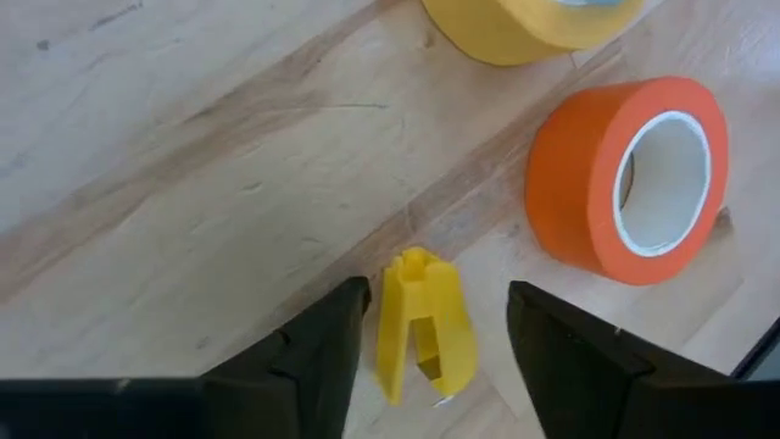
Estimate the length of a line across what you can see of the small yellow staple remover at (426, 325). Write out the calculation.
Actual span: about 3.5 cm
Edges: (426, 250), (426, 378)
Span in pixels = 378 - 250 = 128 px
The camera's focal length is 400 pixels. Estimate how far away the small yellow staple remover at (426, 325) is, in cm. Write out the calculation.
Distance from the camera = focal length * actual span / span in pixels = 400 * 3.5 / 128 = 10.9 cm
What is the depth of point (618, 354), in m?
0.06
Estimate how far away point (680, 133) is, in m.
0.12
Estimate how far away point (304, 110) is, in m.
0.10
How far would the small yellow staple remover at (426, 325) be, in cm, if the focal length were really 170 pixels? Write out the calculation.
Distance from the camera = focal length * actual span / span in pixels = 170 * 3.5 / 128 = 4.6 cm
